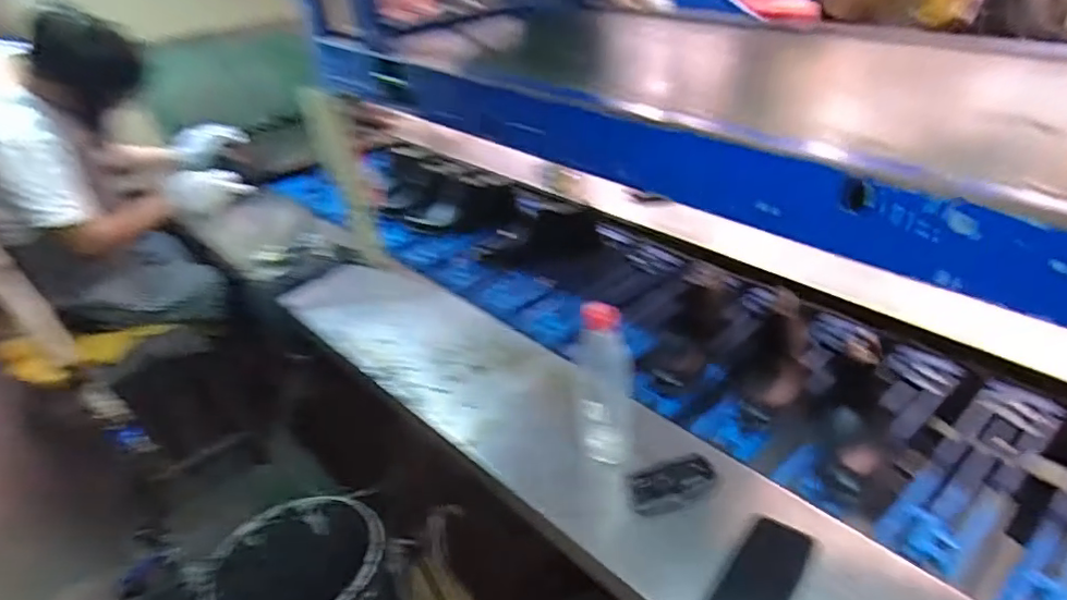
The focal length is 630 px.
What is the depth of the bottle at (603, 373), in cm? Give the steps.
Edge pixels: (605, 303), (604, 464)
True size ≈ 20.0 cm
Apparent size = sqrt((605 - 604)^2 + (464 - 303)^2) = 161 px
Depth = focal length * true size / apparent size = 630 * 20.0 / 161 = 78.3 cm
